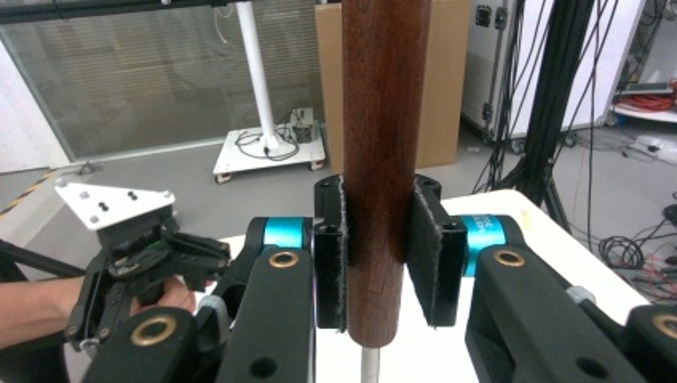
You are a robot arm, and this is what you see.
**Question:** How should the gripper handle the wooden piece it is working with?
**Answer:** Keep a firm, even grip on both sides so the smooth, round wood doesn't slip or twist.

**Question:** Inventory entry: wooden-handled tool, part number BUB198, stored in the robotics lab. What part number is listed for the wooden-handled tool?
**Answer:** BUB198

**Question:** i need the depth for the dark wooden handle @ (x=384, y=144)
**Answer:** about 8 centimetres

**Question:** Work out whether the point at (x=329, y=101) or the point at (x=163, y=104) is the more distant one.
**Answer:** the point at (x=163, y=104)

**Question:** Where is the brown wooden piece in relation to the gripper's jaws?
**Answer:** It is held upright between the two black jaws.

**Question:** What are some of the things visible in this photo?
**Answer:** Gripper, wooden handle, white table, cardboard box, wheeled stand, cables

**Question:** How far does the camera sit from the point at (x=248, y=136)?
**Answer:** about 259 centimetres

